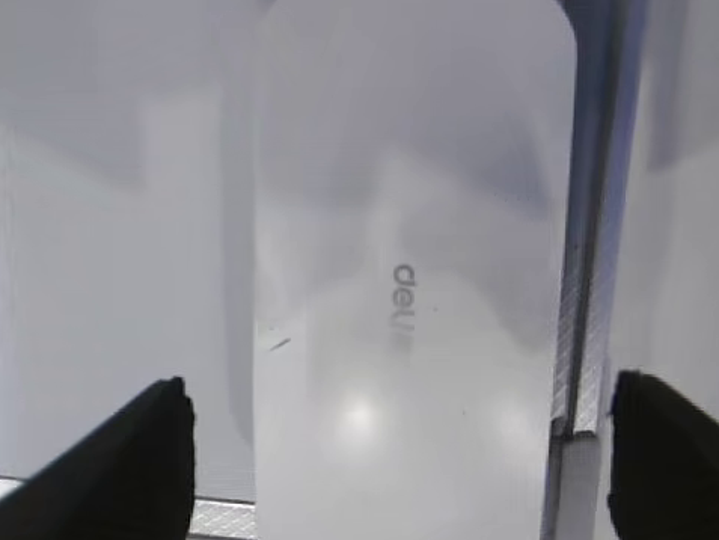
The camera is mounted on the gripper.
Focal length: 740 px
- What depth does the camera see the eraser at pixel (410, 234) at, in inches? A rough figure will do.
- Its depth is about 6 in.
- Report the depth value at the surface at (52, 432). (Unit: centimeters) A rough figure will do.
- The depth is 20 cm.
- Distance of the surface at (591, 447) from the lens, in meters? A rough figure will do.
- Maybe 0.17 m.
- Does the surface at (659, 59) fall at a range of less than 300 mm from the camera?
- Yes.
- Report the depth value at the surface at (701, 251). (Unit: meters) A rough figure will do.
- Depth: 0.18 m.
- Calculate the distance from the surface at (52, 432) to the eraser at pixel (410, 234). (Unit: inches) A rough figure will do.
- Around 5 in.
